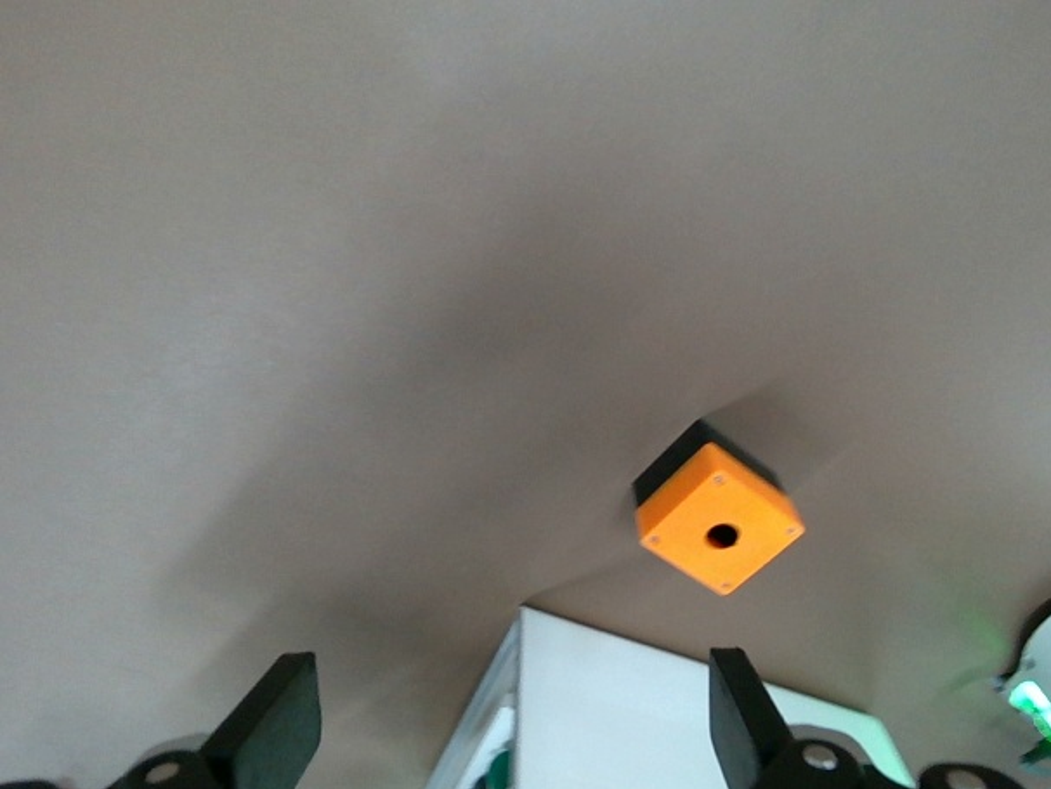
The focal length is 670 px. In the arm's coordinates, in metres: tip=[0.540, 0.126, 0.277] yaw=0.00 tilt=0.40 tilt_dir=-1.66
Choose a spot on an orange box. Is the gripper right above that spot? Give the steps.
Orange box: pixel (715, 515)
Where the gripper would land: (551, 291)
Gap right in the picture ≈ 0.102 m
Gap up in the picture ≈ -0.124 m
Picture right, in the arm's axes = (cos(yaw), sin(yaw)) = (cos(0.00), sin(0.00)) = (1.000, 0.000)
Picture up, in the arm's axes = (-sin(yaw), cos(yaw)) = (0.000, 1.000)
Move = gap right * picture right + gap up * picture up = 0.102 * (1.000, 0.000) + (-0.124) * (0.000, 1.000) = (0.102, -0.124) m
Target = tip + move = (0.540, 0.126) + (0.102, -0.124) = (0.642, 0.002) m
Length of the move = sqrt(0.102^2 + (-0.124)^2) = 0.161 m
Lined up (within 0.02 m)? 0.161 >= 0.02, so no
